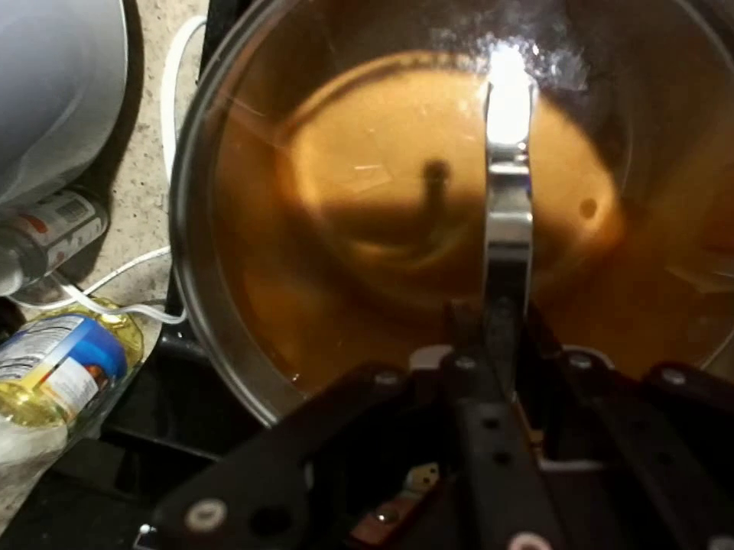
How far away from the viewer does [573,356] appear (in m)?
0.127

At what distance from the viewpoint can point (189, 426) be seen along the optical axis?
0.390 m

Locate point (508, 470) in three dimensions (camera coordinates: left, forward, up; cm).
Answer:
(-2.1, 8.4, -3.0)

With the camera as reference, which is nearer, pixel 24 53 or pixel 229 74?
pixel 229 74

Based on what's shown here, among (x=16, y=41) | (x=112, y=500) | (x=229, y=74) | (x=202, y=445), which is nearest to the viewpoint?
(x=229, y=74)

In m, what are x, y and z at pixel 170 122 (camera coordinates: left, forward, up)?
(0.108, 0.315, 0.084)

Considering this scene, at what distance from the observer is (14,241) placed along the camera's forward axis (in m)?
0.372

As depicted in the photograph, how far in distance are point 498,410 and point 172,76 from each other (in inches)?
10.94

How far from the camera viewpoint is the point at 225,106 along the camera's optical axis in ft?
0.618

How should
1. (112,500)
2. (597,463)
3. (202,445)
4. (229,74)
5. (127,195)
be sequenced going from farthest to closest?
(127,195) > (202,445) > (112,500) > (229,74) > (597,463)

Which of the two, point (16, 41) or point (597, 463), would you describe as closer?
point (597, 463)

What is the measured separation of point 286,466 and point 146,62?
14.86 inches

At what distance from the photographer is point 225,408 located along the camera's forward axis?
407 mm

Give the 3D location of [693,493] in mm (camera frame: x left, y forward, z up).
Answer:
(-46, 77, -31)

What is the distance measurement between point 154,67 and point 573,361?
371 mm

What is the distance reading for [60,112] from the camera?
32.6cm

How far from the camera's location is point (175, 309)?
0.415 meters

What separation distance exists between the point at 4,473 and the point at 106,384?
88mm

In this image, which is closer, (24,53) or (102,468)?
(24,53)

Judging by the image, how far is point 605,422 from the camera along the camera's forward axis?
0.315 feet

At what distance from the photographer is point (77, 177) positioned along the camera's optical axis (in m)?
0.443

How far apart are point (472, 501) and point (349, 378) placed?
1.88 inches
